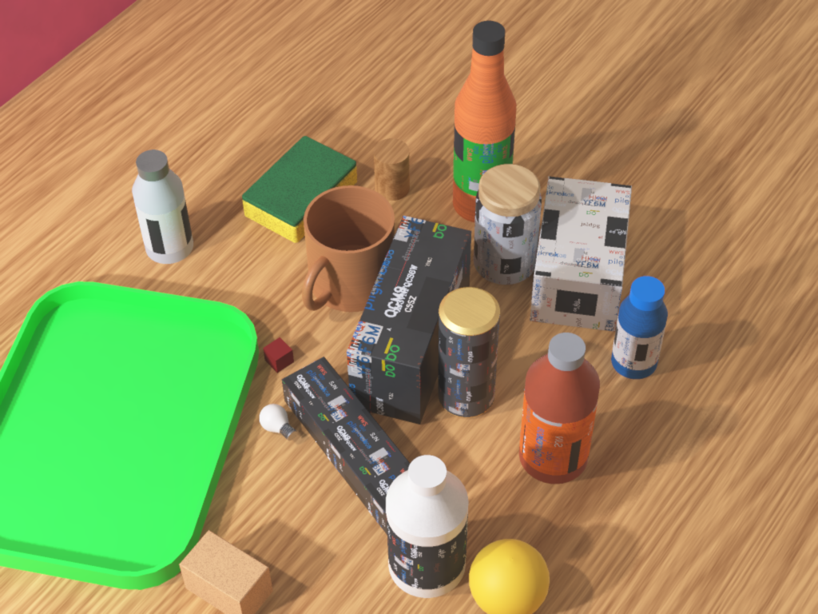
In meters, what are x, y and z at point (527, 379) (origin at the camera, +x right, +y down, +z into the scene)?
(0.101, 0.061, 1.231)

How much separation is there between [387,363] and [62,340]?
338 mm

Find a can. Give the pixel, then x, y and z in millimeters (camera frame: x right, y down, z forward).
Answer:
[467,351], at (51, 39, 1261)

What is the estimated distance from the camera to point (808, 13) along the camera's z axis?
1.696 metres

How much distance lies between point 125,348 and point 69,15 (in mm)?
451

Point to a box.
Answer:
(346, 433)

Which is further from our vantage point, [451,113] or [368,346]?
[451,113]

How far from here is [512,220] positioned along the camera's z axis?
53.80 inches

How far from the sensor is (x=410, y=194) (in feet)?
4.994

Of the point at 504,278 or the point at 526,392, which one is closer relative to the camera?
the point at 526,392

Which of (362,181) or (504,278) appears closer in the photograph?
(504,278)

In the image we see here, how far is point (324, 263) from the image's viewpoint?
1.366m

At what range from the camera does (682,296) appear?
4.705ft

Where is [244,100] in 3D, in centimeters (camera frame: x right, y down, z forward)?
(-18.3, -23.0, 161.3)

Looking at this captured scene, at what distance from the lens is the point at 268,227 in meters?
1.490

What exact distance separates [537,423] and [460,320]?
0.358ft

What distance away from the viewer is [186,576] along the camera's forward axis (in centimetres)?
121.6

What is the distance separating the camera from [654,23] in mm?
1688

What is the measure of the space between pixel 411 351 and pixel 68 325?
36.0cm
